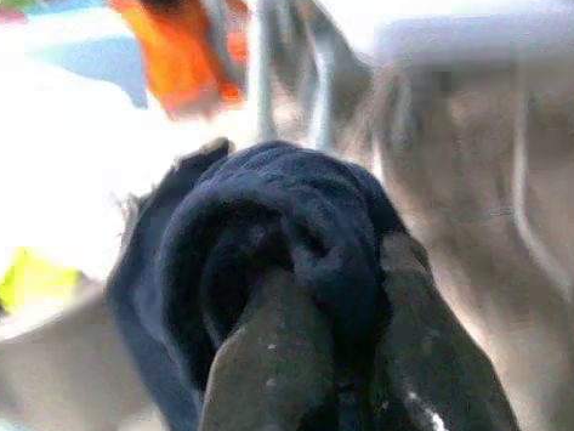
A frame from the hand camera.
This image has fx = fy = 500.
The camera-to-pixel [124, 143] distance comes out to 0.423 m.
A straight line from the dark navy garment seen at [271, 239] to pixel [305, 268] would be 0.013 m long.
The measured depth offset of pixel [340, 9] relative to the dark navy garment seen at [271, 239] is 0.362 m.
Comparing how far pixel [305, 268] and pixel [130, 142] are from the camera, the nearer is pixel [305, 268].
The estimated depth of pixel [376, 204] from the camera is 0.089 m.
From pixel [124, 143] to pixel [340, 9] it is 0.225 m.
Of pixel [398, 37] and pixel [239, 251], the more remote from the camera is pixel [398, 37].
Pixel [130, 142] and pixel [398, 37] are 0.244 m apart.
